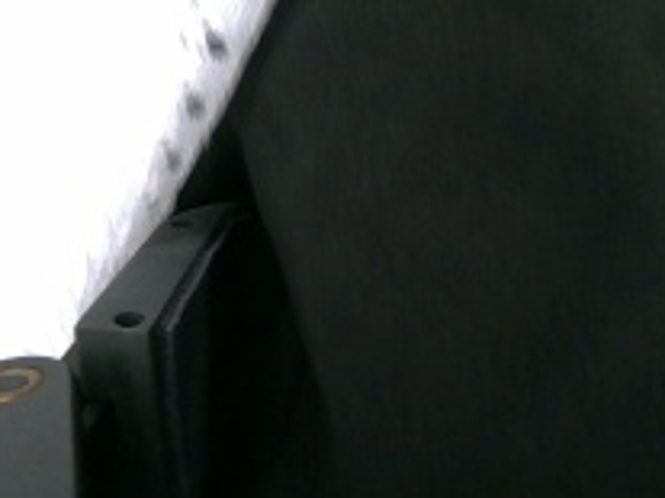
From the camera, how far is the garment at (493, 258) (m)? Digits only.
0.072
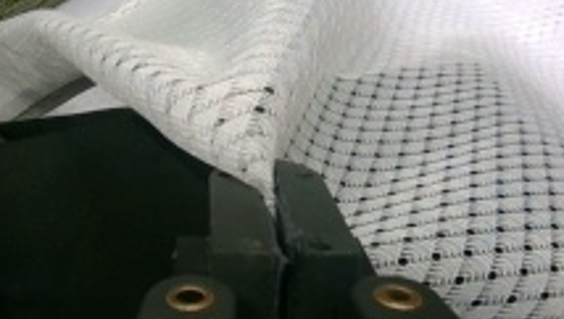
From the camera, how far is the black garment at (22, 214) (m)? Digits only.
0.165
